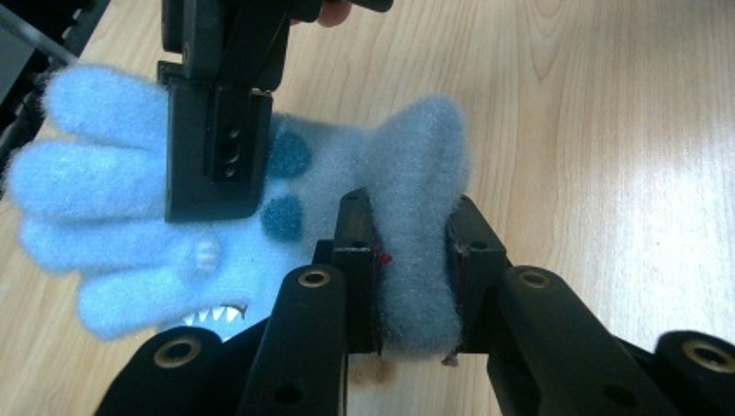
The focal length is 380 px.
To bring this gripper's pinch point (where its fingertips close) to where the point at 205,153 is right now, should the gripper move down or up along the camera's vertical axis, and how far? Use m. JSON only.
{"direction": "up", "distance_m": 0.022}

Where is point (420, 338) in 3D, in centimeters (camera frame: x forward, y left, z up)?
(7.7, -1.1, -2.7)

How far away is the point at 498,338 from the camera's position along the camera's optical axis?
71 mm

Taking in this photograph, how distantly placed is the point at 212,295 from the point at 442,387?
123 mm

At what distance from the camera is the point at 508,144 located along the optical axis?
0.683 ft

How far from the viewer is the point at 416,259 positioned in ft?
0.266

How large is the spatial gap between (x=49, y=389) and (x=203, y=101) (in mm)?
288

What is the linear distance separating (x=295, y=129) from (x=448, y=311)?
0.059 metres

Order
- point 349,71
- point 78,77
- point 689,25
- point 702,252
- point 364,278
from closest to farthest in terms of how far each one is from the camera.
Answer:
point 364,278 → point 78,77 → point 702,252 → point 689,25 → point 349,71

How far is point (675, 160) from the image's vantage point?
6.97 inches

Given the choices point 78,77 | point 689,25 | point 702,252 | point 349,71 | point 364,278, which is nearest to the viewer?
point 364,278

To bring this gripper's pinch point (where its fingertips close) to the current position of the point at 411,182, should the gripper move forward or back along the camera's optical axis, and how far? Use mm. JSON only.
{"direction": "back", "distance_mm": 25}

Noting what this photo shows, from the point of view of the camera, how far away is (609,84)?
0.201 meters

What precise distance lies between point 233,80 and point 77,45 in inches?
89.05

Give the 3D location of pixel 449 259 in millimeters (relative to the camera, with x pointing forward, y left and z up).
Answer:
(80, -18, -11)

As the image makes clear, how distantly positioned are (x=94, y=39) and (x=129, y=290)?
0.451 m

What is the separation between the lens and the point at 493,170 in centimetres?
20.6

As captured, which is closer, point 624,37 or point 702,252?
point 702,252

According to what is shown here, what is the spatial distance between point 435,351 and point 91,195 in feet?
0.305

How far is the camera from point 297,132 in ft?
0.324

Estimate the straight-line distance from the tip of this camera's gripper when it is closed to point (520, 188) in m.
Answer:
0.111

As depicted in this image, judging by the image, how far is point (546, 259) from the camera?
0.592 feet

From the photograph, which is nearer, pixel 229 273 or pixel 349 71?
pixel 229 273

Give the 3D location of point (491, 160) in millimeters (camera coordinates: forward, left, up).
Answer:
(209, -69, 27)

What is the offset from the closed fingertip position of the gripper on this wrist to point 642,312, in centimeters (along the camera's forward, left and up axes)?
(4.7, -10.8, -3.7)

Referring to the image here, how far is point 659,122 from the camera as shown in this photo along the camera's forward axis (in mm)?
186

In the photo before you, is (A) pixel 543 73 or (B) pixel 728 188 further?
(A) pixel 543 73
